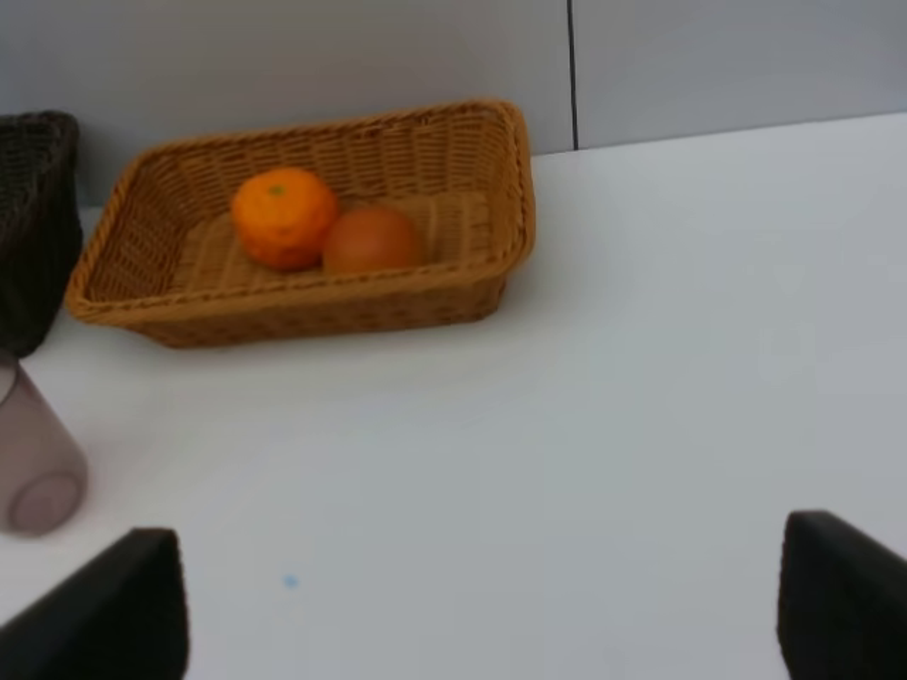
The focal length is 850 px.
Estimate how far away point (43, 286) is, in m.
0.598
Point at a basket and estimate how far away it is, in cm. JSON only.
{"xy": [165, 272], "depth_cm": 62.1}
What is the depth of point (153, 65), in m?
0.631
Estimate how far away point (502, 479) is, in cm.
46.6
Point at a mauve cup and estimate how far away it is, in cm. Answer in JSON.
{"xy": [43, 463], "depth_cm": 46.2}
